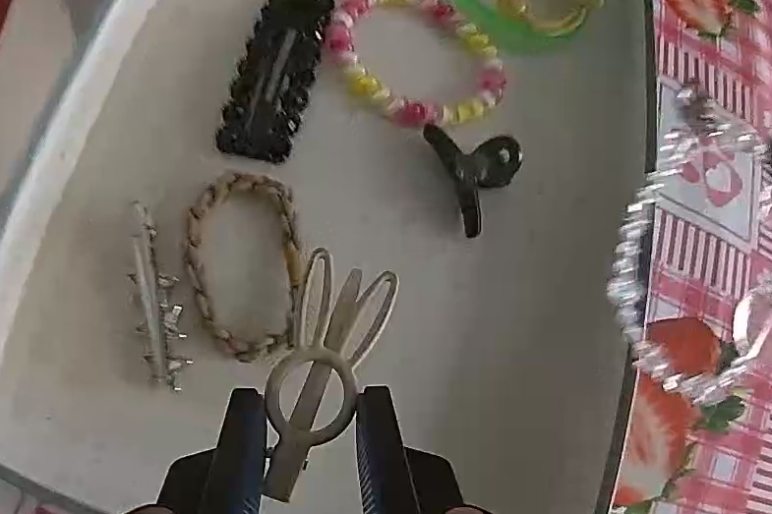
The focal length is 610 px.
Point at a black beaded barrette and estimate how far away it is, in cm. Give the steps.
Position in the image: (269, 90)
Opposite edges: (239, 63), (311, 85)
Size in pixels = √((311 - 239)² + (85 - 63)²) = 75 px
True size ≈ 2.8 cm
Depth = focal length · true size / size in pixels = 610 · 2.8 / 75 = 22.8 cm
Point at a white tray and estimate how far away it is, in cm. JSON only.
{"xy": [500, 357], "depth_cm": 20.4}
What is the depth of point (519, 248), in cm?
21.5
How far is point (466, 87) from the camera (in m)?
0.230
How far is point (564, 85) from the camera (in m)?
0.237
